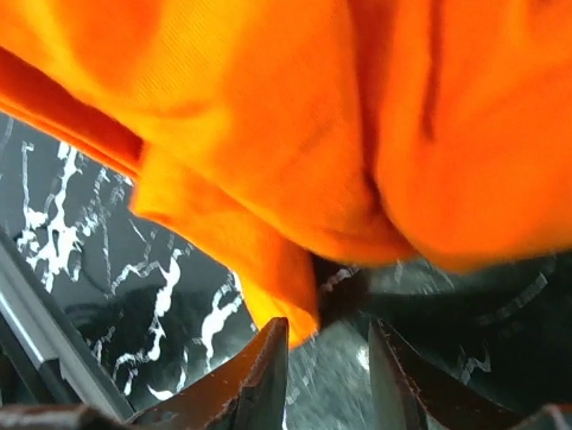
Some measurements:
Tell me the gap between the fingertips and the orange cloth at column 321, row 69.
8.4 centimeters.
